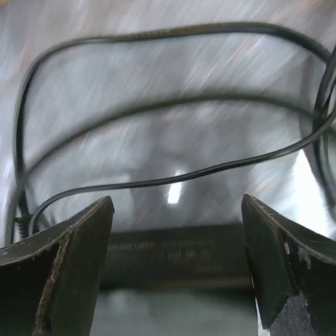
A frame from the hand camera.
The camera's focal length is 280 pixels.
Input: Depth-wise, which is further back, point x=8, y=144 or point x=164, y=34?
[A] point x=8, y=144
[B] point x=164, y=34
Output: [A]
Input: Depth-wise, which is further back, point x=118, y=213 or point x=224, y=137?
[A] point x=118, y=213
[B] point x=224, y=137
Output: [A]
Input: How far into the scene is point x=206, y=91, counting from the camera?
[A] 0.435 metres
[B] 0.738 metres
[C] 0.256 metres
[D] 0.151 metres
Output: [D]
Input: Range to point x=114, y=134?
[A] 0.168 metres
[B] 0.318 metres
Output: [A]
Input: How far from point x=206, y=91 is point x=118, y=213?
[A] 0.093 metres
[B] 0.347 metres
[C] 0.224 metres
[D] 0.145 metres
Output: [A]
Input: What's the camera's distance to point x=168, y=230?
[A] 0.239 metres
[B] 0.168 metres
[C] 0.119 metres
[D] 0.338 metres
Output: [B]
